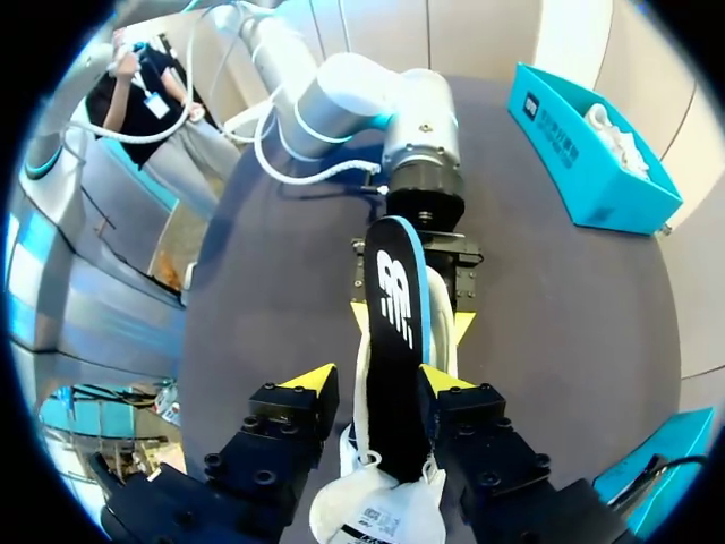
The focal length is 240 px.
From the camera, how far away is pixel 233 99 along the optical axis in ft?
4.601

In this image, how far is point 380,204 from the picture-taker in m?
0.327

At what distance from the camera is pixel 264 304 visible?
290 millimetres

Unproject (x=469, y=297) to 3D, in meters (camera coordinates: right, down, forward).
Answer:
(0.090, 0.018, 0.224)

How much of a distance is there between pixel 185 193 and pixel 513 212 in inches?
47.85

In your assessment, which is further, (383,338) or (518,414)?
(518,414)

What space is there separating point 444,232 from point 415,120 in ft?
0.452

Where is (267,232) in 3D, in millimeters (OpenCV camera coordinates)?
(-169, -71, 333)

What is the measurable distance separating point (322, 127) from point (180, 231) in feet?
6.635

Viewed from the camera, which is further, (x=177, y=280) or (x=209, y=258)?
(x=177, y=280)

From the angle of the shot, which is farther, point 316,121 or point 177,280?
point 177,280

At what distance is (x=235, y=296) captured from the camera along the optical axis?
0.984ft

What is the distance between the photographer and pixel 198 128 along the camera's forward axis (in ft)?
2.253

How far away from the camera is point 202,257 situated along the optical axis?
1.104ft

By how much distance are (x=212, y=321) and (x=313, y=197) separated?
0.246 metres

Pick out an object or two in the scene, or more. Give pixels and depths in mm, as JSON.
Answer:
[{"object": "insole", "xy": [397, 307], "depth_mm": 144}]

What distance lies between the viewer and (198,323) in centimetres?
29.1

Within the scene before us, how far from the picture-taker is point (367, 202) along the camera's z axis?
332 millimetres
